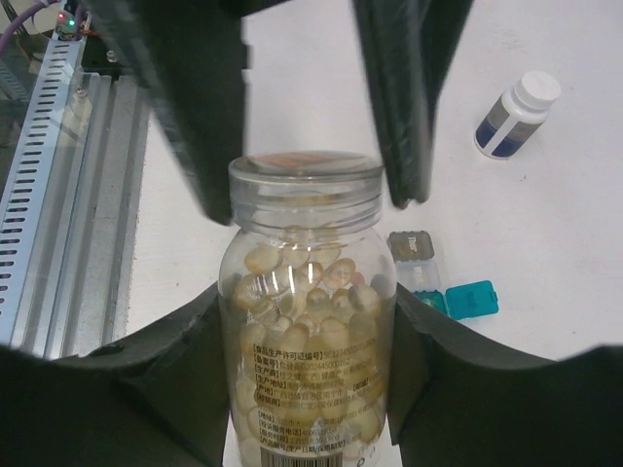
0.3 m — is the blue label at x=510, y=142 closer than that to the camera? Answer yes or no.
No
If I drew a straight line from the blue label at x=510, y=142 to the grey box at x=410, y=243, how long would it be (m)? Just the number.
0.170
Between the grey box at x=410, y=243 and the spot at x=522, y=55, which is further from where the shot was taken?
spot at x=522, y=55
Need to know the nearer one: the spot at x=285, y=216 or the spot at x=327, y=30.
spot at x=285, y=216
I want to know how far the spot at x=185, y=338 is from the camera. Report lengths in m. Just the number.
0.085
